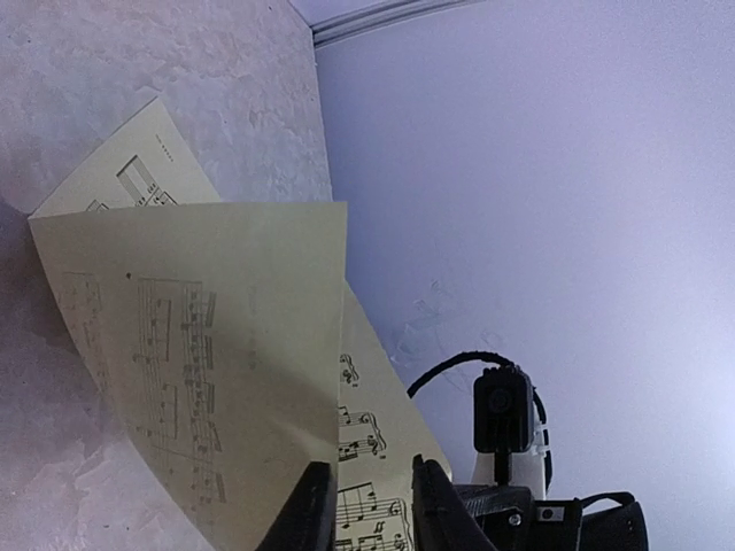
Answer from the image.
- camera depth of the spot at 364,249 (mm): 582
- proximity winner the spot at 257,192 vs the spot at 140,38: spot at 140,38
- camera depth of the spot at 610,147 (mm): 477
